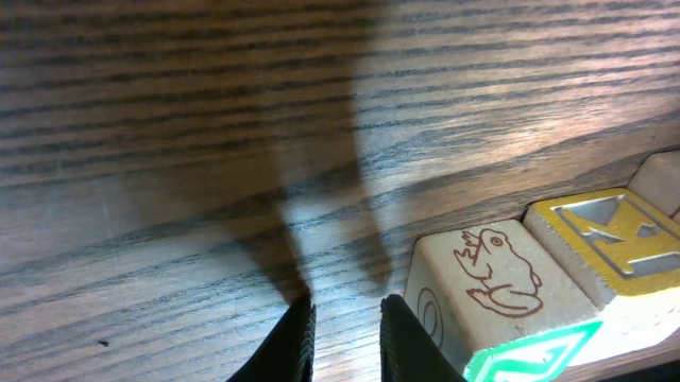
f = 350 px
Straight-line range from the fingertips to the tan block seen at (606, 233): 0.070 metres.
